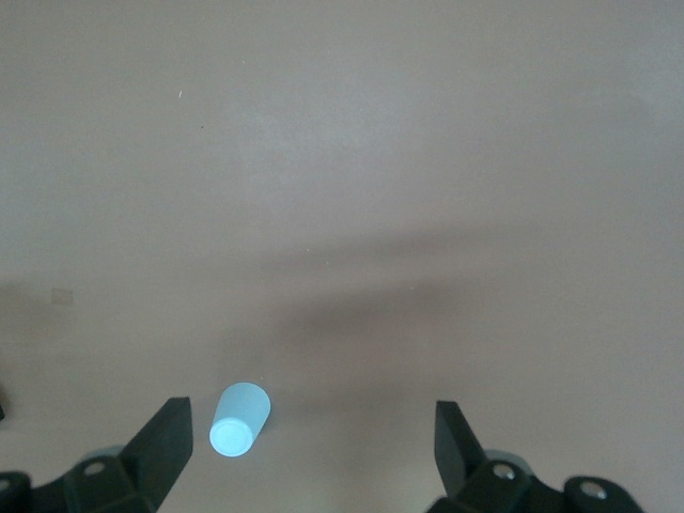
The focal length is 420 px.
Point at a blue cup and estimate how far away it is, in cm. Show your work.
Location: (243, 410)
Edges: (220, 454), (254, 385)
Apparent size = sqrt((254 - 220)^2 + (454 - 385)^2) = 77 px
Actual size ≈ 10.2 cm
Distance from the camera = focal length * actual size / apparent size = 420 * 10.2 / 77 = 55.6 cm
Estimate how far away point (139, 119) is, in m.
0.54
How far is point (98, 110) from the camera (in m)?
0.53
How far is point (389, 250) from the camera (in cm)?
57.3
